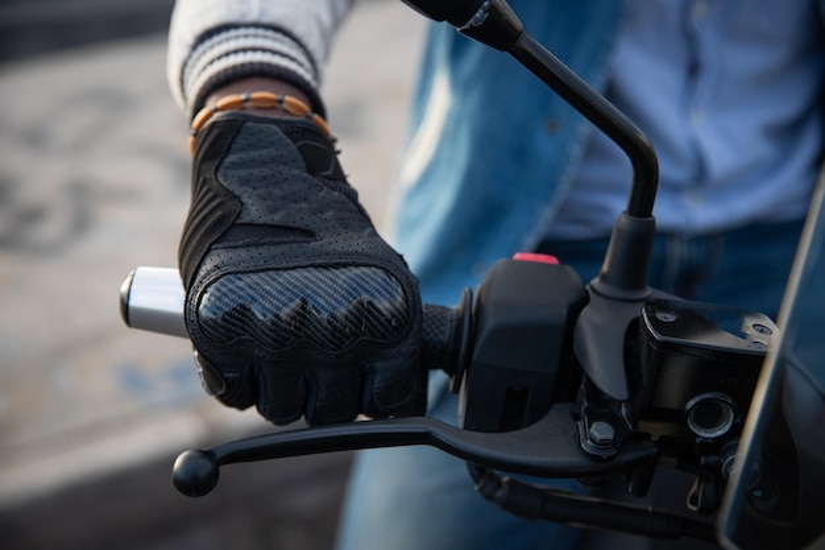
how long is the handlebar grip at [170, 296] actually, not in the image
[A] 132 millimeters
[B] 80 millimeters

A

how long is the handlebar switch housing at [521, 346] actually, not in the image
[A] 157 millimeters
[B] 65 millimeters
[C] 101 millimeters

B

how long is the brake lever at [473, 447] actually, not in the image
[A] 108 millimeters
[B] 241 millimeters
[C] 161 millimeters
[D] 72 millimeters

C

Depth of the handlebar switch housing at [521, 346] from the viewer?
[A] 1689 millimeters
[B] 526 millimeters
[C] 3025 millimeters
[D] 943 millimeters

B

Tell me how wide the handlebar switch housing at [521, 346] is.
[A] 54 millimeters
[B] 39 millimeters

B

